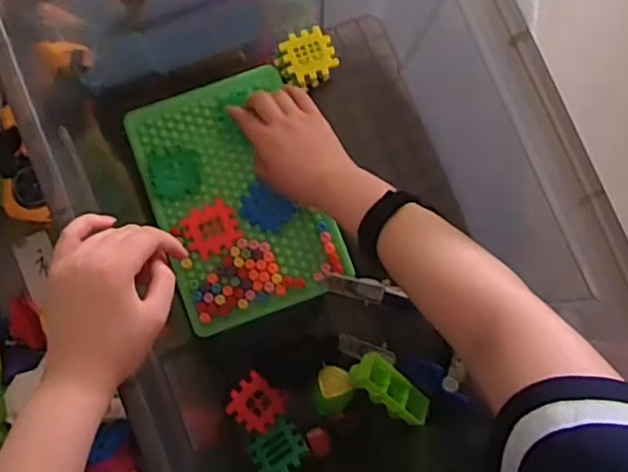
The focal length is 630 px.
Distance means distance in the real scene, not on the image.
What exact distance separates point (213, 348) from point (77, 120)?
10.06 inches

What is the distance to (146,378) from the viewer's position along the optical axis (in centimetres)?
47.5

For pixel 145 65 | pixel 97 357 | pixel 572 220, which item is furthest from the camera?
pixel 145 65

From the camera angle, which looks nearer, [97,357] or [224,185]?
[97,357]

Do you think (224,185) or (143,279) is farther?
(224,185)

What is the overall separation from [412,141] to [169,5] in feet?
0.93

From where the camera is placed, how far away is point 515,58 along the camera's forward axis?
0.48 meters

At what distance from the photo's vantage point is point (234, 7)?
25.52 inches

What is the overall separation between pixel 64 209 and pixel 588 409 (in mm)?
361

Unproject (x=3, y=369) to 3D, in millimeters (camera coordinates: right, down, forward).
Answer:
(-306, 131, 626)

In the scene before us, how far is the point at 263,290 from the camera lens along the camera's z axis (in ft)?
2.07

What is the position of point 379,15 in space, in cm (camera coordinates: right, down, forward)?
(7.2, -24.1, 69.3)

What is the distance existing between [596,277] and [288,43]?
0.38m

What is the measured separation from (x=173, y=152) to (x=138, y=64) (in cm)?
9.1

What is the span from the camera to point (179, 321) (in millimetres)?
636

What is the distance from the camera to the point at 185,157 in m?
0.65

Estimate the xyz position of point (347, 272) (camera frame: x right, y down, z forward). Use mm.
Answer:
(33, 36, 628)

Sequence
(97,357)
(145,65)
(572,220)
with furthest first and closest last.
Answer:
(145,65), (572,220), (97,357)

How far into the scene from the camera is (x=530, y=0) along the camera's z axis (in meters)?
0.77

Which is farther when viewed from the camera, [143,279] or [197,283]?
[197,283]

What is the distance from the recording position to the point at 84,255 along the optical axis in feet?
1.35

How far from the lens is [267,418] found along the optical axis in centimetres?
63.3

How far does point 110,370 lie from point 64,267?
72 mm
